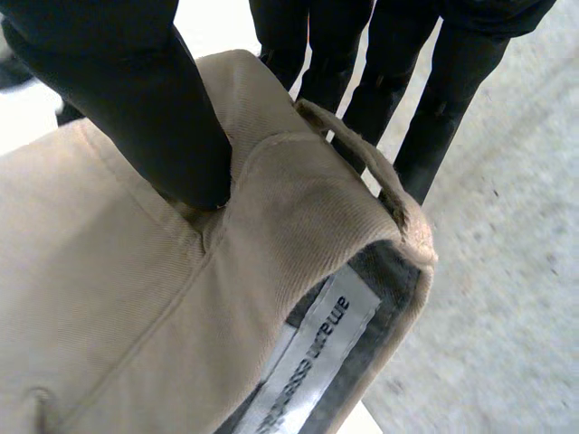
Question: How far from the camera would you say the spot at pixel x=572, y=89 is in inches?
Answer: 22.5 in

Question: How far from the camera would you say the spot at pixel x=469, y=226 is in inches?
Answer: 24.2 in

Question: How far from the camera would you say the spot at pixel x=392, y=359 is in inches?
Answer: 25.2 in

